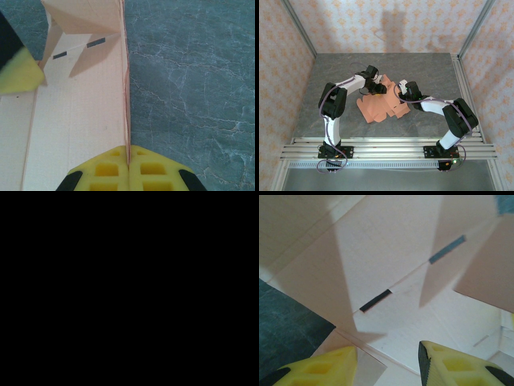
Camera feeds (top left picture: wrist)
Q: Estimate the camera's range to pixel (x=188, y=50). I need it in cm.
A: 19.3 centimetres
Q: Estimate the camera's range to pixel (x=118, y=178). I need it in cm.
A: 6.0 centimetres
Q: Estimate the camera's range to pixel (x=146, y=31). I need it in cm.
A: 20.7 centimetres
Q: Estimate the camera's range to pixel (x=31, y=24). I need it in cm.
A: 21.8 centimetres
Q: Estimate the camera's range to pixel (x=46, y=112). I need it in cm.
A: 14.8 centimetres
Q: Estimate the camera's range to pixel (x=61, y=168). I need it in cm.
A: 12.5 centimetres
